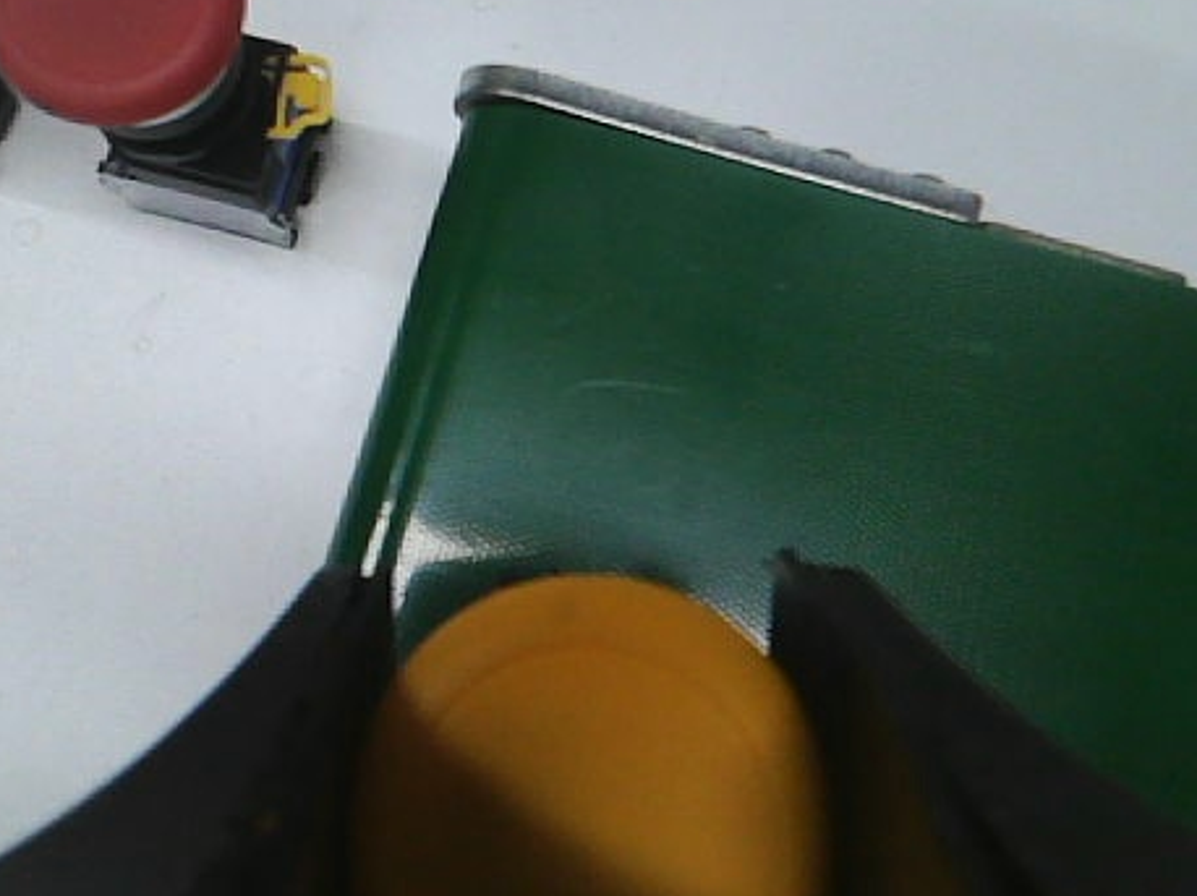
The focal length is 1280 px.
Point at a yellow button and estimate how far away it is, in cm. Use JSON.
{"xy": [589, 803], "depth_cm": 10.0}
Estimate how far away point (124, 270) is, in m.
0.257
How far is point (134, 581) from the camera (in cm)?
24.5
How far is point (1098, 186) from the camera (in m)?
0.270
